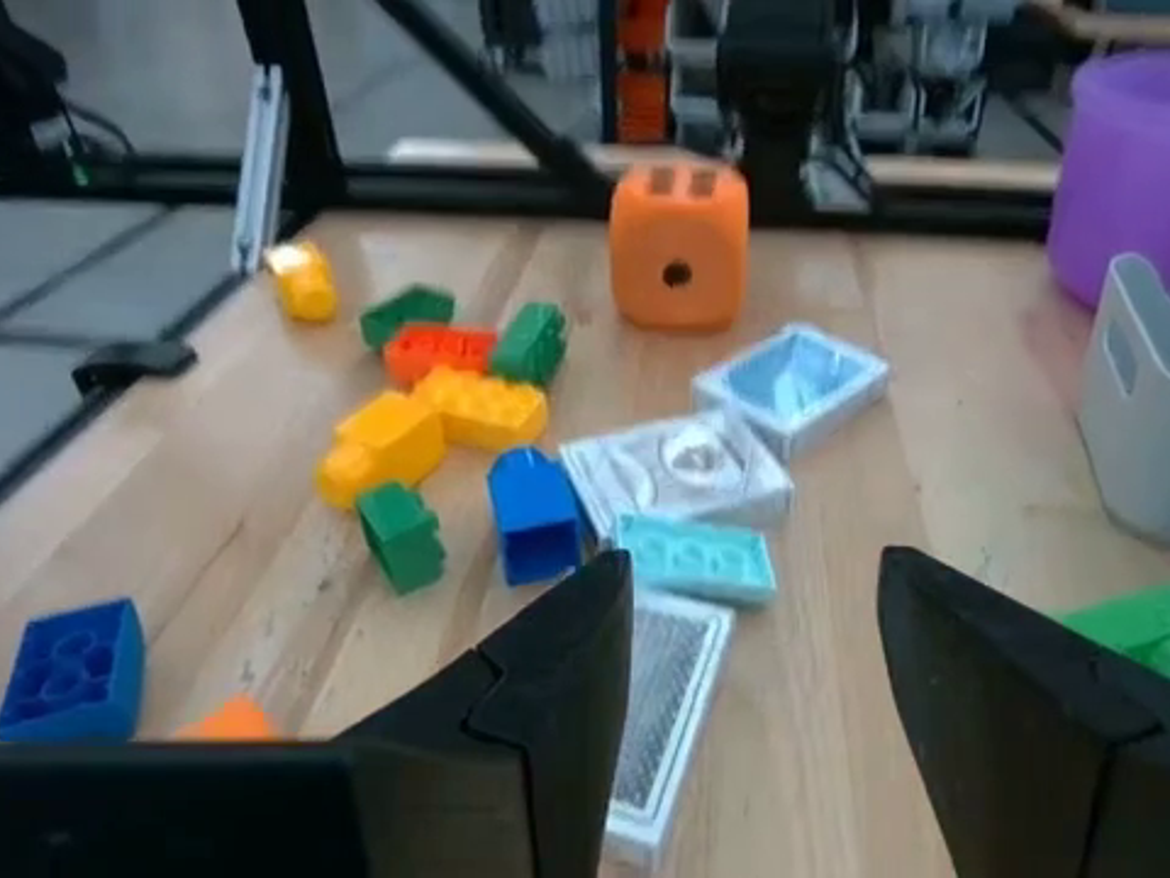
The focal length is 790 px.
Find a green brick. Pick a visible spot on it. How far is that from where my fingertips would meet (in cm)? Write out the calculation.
Where the fingertips would meet: pixel (754, 576), depth ~ 10.9 cm
Green brick: pixel (398, 523), depth ~ 30.6 cm
Ahead = object depth - fingertip depth = 30.6 - 10.9 = 19.7 cm
Right of the fingertips ~ -11.9 cm
Down from the fingertips ~ 1.3 cm
Straight-line distance = sqrt(ahead**2 + right**2 + down**2) = sqrt(19.7**2 + (-11.9)**2 + 1.3**2) = 23.1 cm
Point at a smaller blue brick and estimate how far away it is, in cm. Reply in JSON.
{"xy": [74, 691], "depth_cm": 25.7}
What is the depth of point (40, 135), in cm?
61.7
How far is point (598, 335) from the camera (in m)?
0.482
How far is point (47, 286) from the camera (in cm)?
211.5
